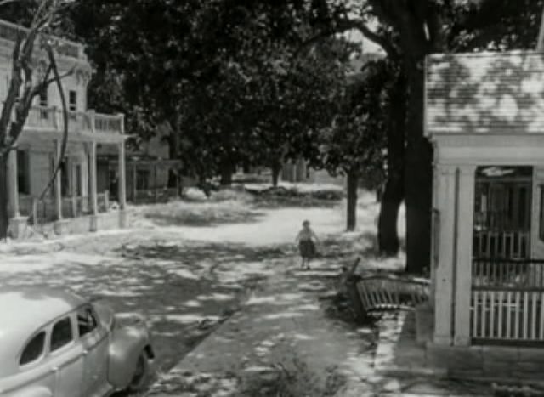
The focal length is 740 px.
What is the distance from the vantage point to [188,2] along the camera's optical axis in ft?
58.1

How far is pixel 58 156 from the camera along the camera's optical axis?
32.1m

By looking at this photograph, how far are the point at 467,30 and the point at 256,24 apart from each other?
5530 mm

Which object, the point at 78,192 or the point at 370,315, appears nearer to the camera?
the point at 370,315

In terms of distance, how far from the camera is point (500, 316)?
962 centimetres

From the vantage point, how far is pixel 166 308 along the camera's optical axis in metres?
16.1

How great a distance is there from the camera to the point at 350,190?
32.5 m

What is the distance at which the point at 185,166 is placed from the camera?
5884cm

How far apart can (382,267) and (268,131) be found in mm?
31096

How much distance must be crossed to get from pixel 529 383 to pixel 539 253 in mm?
3774

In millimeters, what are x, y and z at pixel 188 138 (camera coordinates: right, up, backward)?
(-6476, 4668, -57500)

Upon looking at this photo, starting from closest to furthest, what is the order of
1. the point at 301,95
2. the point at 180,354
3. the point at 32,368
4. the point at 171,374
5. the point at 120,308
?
the point at 32,368
the point at 171,374
the point at 180,354
the point at 120,308
the point at 301,95

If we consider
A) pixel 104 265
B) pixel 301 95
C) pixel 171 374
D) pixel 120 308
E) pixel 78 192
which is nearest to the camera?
pixel 171 374

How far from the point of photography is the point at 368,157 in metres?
31.1

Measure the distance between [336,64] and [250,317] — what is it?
30.3 m

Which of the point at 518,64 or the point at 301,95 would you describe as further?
the point at 301,95

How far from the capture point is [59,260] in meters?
22.7

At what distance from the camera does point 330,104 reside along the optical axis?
4481 cm

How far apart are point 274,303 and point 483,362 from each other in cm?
655

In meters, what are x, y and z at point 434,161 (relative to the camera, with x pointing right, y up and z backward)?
(2.28, 0.51, -10.41)

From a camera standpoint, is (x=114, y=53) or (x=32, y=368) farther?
(x=114, y=53)

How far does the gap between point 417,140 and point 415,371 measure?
9207mm

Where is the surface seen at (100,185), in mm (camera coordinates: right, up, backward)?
(-10936, 814, -47469)
